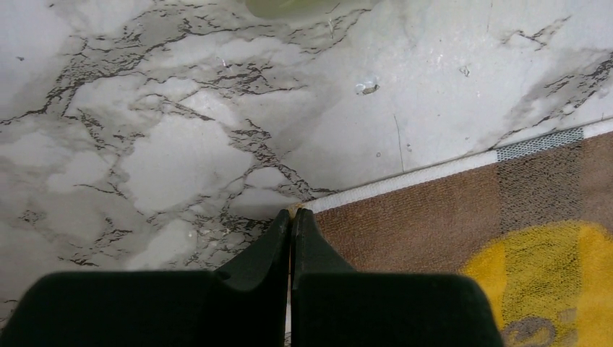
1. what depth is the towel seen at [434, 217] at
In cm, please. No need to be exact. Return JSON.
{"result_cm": 17}
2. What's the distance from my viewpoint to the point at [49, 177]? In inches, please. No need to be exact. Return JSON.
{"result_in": 5}
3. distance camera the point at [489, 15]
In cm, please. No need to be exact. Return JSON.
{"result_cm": 14}
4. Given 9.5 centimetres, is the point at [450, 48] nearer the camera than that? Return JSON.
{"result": false}
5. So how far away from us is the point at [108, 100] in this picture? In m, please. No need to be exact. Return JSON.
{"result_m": 0.13}
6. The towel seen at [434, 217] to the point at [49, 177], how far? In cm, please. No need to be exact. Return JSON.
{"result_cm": 18}
